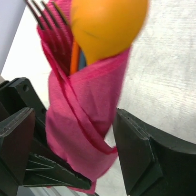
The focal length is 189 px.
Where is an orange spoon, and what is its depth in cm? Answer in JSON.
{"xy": [110, 13], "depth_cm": 8.0}
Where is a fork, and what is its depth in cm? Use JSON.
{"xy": [46, 17], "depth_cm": 11.5}
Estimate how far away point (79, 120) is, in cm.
12.1
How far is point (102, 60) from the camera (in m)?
0.098
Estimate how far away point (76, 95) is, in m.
0.113
